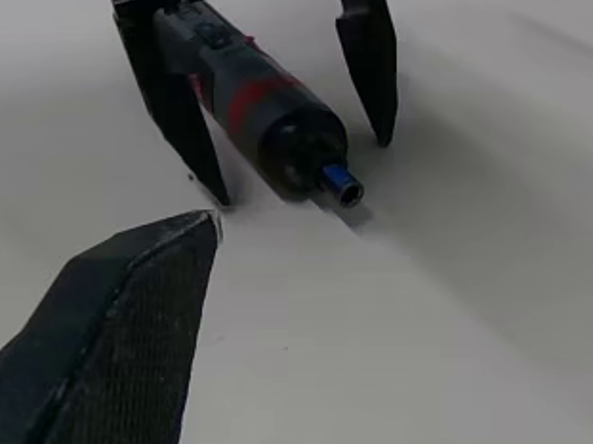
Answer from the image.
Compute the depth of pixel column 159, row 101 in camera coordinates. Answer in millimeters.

Approx. 276 mm

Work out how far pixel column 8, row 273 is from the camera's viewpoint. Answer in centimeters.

Approx. 29.2 cm

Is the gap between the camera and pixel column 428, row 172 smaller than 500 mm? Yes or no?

Yes

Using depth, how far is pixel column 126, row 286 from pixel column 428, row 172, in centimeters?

Approx. 21.7 cm

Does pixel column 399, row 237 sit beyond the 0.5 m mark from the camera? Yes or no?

No

